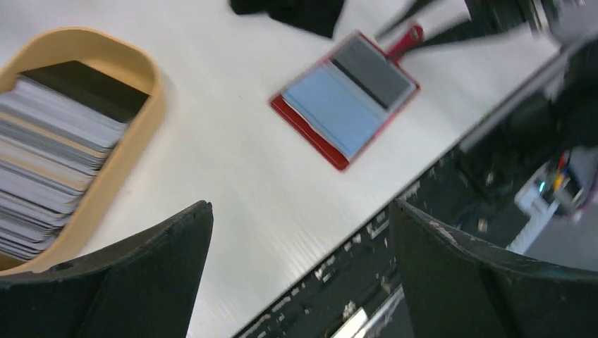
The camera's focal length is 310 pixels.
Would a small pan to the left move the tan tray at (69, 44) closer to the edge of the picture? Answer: no
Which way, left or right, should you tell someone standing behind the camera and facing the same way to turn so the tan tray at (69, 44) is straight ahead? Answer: left
